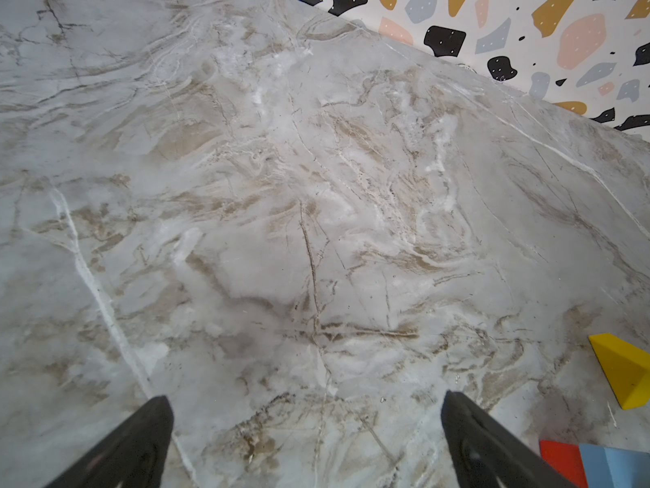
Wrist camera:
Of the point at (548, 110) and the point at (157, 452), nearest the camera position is the point at (157, 452).
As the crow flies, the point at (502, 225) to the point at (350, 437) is 0.25 meters.
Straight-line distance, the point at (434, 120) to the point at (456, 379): 0.27 meters.
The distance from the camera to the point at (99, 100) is 0.23 meters.
